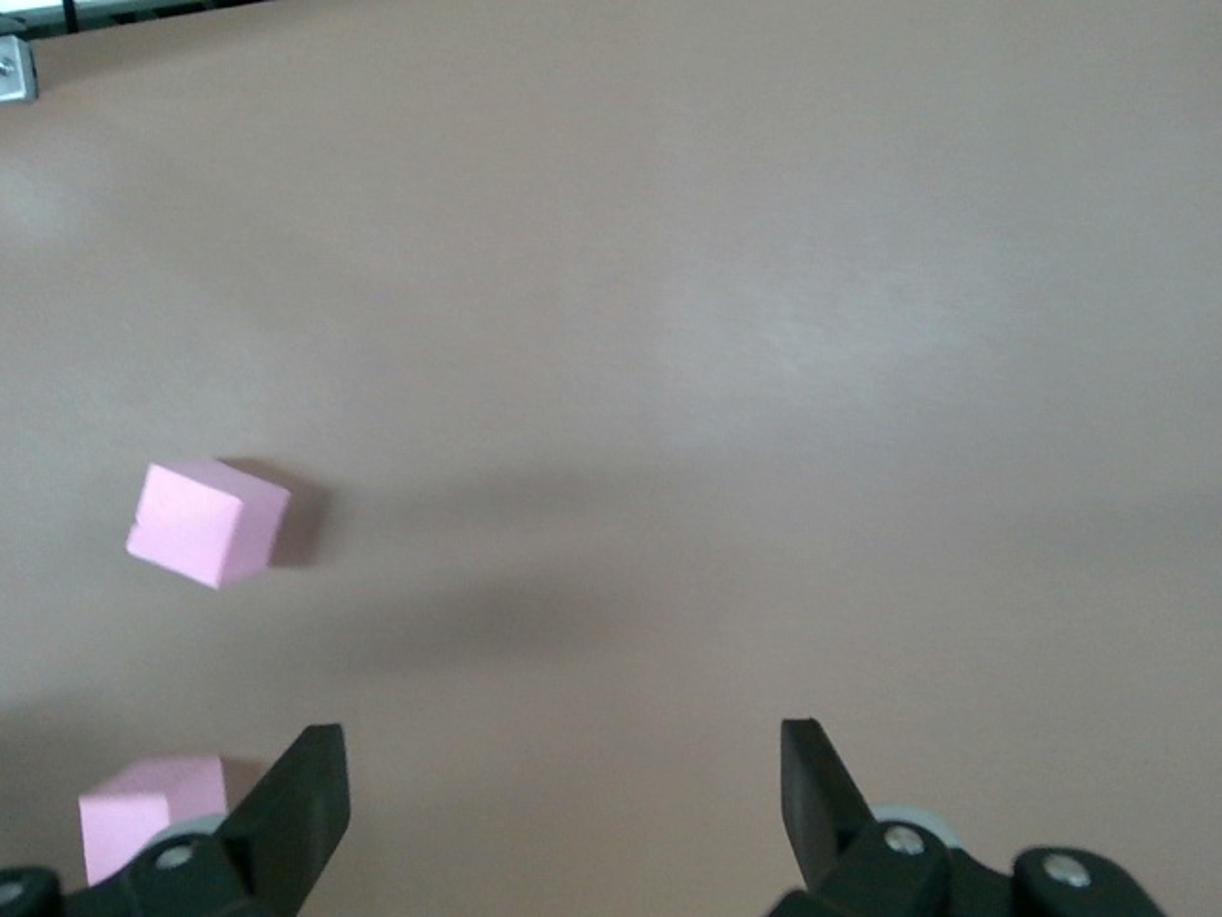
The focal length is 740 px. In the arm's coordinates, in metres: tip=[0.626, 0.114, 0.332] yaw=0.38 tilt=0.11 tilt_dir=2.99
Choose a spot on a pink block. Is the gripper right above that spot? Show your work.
Pink block: pixel (210, 516)
Spot straight below the gripper: (642, 519)
Error right in the image: about -0.265 m
Error up in the image: about 0.012 m
Image right, in the arm's axes = (cos(yaw), sin(yaw)) = (cos(0.38), sin(0.38)) = (0.929, 0.371)
Image up, in the arm's axes = (-sin(yaw), cos(yaw)) = (-0.371, 0.929)
Move = error right * image right + error up * image up = -0.265 * (0.929, 0.371) + 0.012 * (-0.371, 0.929) = (-0.251, -0.087) m
Target = tip + move = (0.626, 0.114) + (-0.251, -0.087) = (0.375, 0.027) m
Distance to move = sqrt((-0.251)^2 + (-0.087)^2) = 0.266 m
Lined up (within 0.02 m)? 0.266 >= 0.02, so no
